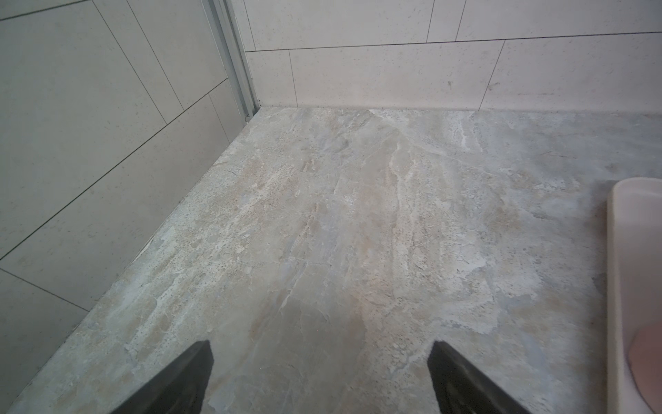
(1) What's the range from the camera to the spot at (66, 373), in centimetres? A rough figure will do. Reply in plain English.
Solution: The estimated depth of the spot at (66, 373) from the camera is 17 centimetres.
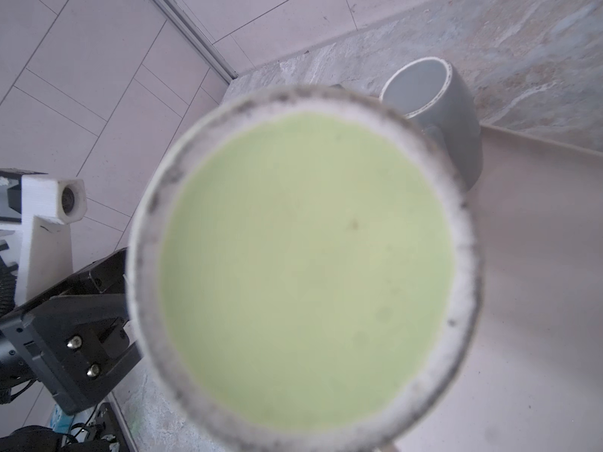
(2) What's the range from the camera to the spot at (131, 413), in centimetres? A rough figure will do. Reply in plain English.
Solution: The estimated depth of the spot at (131, 413) from the camera is 41 centimetres.
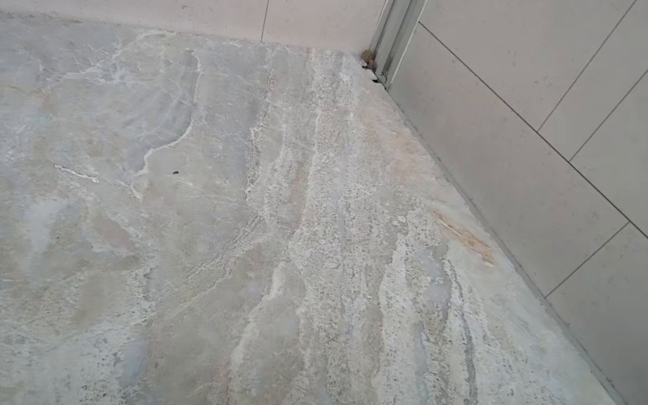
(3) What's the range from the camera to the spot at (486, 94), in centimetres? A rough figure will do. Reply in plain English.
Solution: The estimated depth of the spot at (486, 94) from the camera is 40 centimetres.
